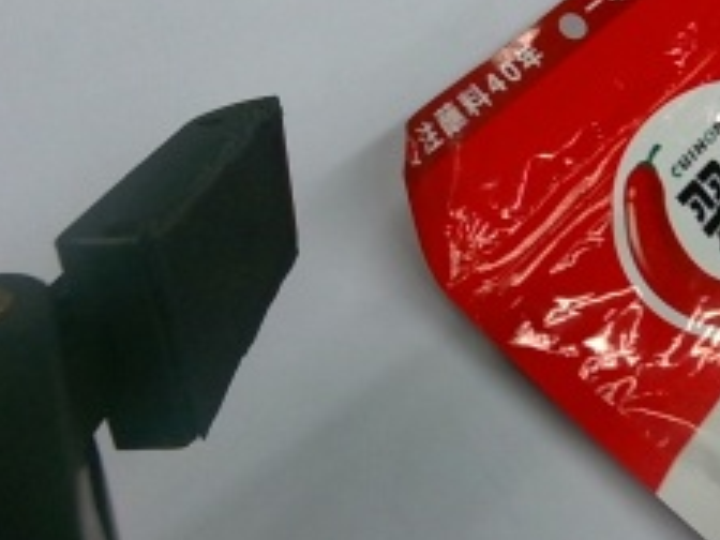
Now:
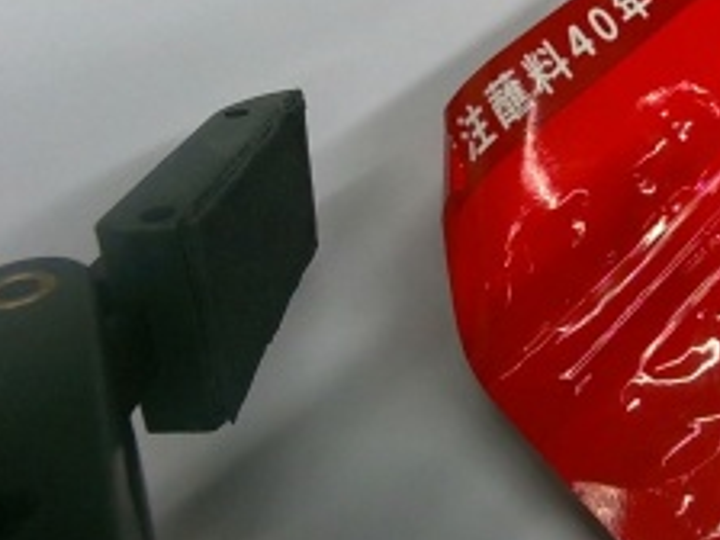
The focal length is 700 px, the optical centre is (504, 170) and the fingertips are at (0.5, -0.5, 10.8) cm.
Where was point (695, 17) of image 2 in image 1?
[574, 64]
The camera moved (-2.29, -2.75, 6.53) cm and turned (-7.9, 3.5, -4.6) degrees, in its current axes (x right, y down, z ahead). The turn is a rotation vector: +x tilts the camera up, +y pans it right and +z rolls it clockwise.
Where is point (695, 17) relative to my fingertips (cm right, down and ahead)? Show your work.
Same point in image 1: (574, 64)
Lens distortion: small
With the camera's turn undone = (574, 64) rotated by (7.9, -3.5, 4.6) degrees = (545, -32)
Shift in x = 545 - 695 = -150 px
Pixels from centre = 545 - 504 = 41 px
Depth = (focal length * move right - pixels from centre * move ahead) / shift = (700 * (-2.29) - 41 * 6.53) / (-150) = (-1603 - 267.73) / (-150) = -1870.73 / (-150) = 12.5 cm
Right of the camera = (x - centre x) * depth / focal length = (695 - 504) * 12.5 / 700 = 3.4 cm
Down from the camera = (y - centre y) * depth / focal length = (17 - 170) * 12.5 / 700 = -2.7 cm
From the fingertips = (right, down, depth) - fingertips = (3.4, -2.7, 12.5) - (0.5, -0.5, 10.8) = (2.9, -2.2, 1.7) cm
If I closed now, would that point be between the fingertips? no
